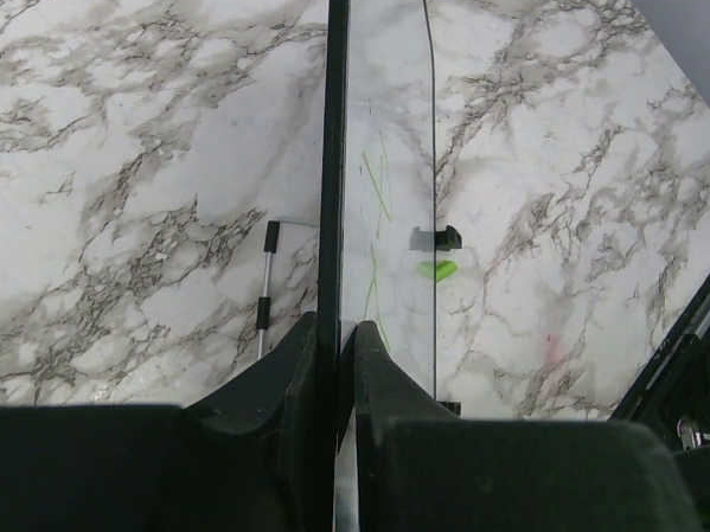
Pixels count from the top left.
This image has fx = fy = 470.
The distance from the camera to pixel (x=103, y=376) minus the distance to pixel (x=503, y=512) comes out to 31 cm.
In camera coordinates, pixel (x=357, y=78) has a depth of 15 cm.
For pixel (x=12, y=363) versus pixel (x=519, y=57), the deeper object is pixel (x=519, y=57).
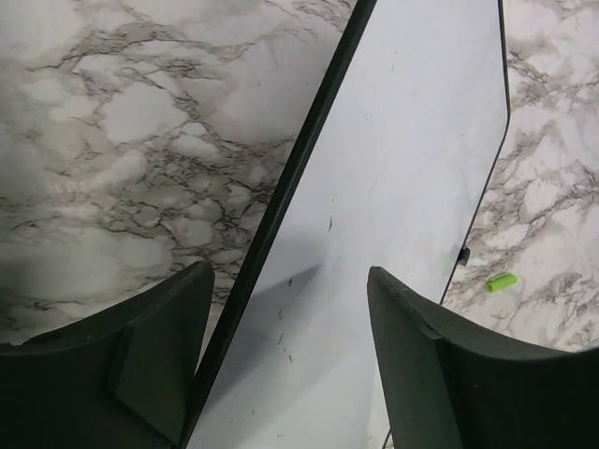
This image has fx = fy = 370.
In camera coordinates, pixel (x=343, y=235) has a depth of 18 cm.
For pixel (x=50, y=260) versus pixel (x=341, y=232), the deeper object is pixel (x=50, y=260).
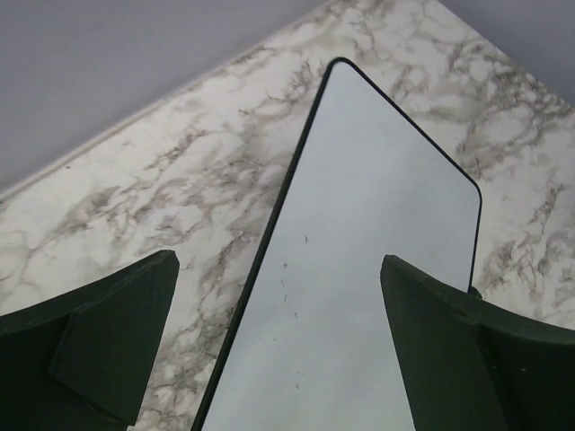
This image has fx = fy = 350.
In camera coordinates, pixel (x=161, y=193) has a depth of 47 cm.
For pixel (x=361, y=321) versus pixel (x=13, y=155), the deeper object is pixel (x=13, y=155).
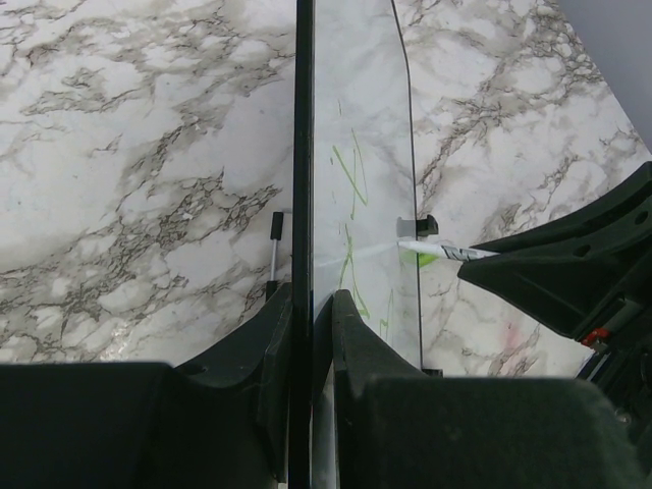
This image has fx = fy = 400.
In camera coordinates, pixel (x=410, y=171) has a depth of 40 cm.
For pixel (x=47, y=265) versus pixel (x=340, y=161), the deeper object is pixel (x=47, y=265).
